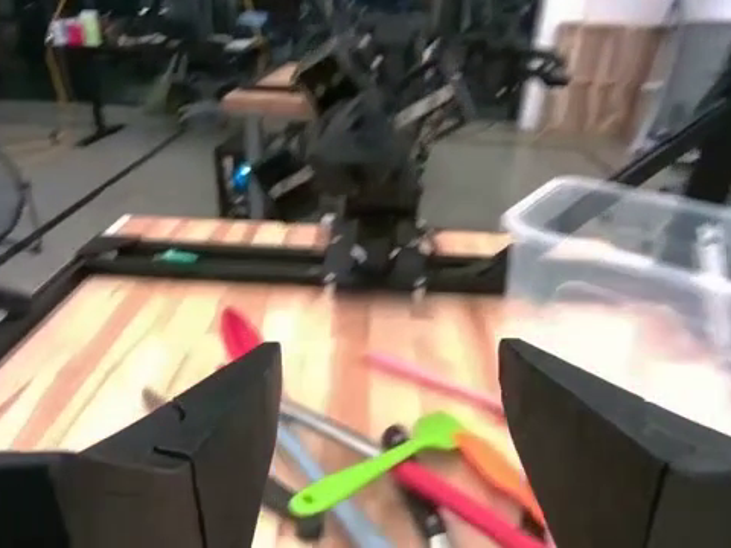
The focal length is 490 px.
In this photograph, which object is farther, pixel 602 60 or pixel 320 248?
pixel 602 60

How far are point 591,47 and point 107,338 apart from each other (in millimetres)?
4983

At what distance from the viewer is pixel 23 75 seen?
4.282 metres

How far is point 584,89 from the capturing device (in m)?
4.586

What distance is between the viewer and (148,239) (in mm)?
671

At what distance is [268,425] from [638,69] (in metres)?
5.350

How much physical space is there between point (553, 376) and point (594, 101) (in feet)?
17.262

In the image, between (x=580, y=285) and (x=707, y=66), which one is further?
(x=707, y=66)

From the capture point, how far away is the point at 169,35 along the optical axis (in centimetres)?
402.9

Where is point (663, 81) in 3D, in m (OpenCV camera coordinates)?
(1.542, -0.999, 2.588)

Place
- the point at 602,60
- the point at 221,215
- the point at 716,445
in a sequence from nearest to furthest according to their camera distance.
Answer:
the point at 716,445 → the point at 221,215 → the point at 602,60

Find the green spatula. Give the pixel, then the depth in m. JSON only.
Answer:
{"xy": [372, 466], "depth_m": 0.314}

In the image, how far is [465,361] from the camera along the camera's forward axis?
50.0cm

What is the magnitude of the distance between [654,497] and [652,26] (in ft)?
17.498

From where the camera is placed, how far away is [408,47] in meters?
0.412

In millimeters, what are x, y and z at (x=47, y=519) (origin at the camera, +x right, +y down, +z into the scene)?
(-23, 18, 35)

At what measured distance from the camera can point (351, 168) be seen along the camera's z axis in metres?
0.393

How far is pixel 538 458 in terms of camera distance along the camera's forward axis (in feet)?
0.295
